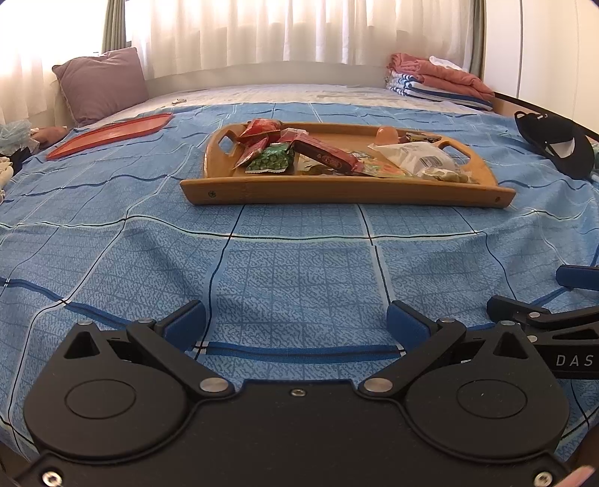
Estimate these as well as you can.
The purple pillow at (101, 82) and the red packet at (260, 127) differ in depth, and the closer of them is the red packet.
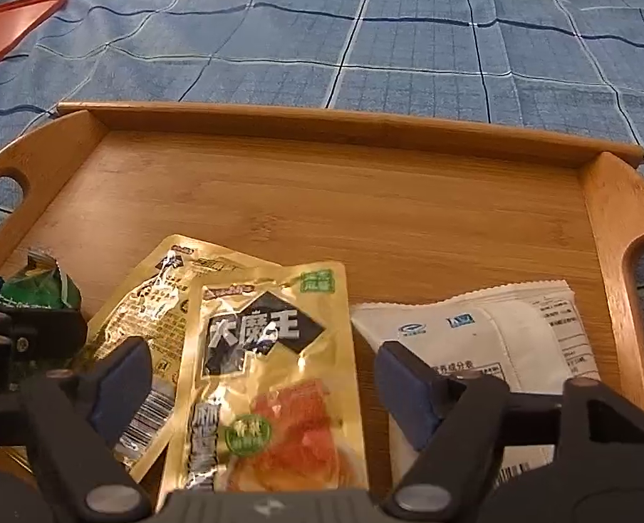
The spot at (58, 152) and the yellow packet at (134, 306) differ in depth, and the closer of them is the yellow packet at (134, 306).
